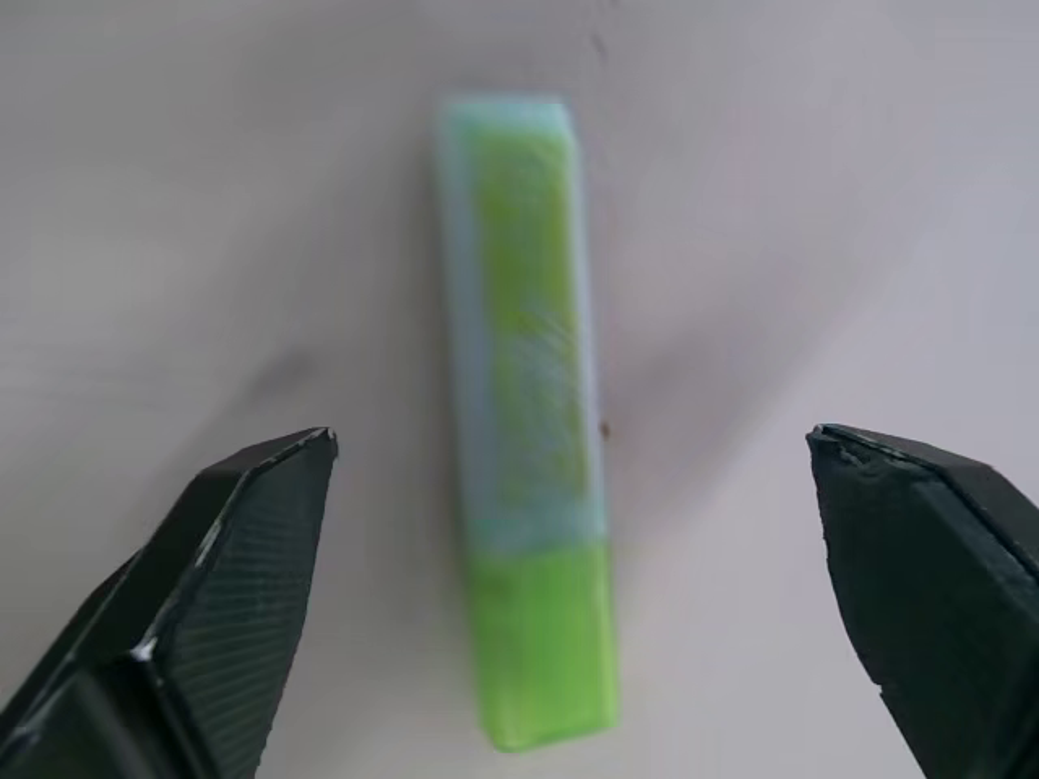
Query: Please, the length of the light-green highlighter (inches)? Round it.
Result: 4 in
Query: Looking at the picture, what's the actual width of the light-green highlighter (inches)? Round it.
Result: 1 in
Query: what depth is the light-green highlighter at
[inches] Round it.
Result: 4 in
